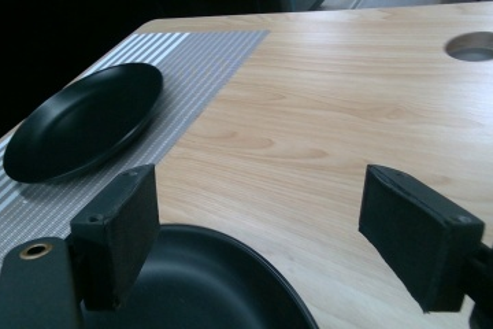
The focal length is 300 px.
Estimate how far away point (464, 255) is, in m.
0.07
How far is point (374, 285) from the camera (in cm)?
16.9
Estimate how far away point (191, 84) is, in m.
0.38
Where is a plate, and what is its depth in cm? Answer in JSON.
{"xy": [86, 121], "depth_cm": 39.2}
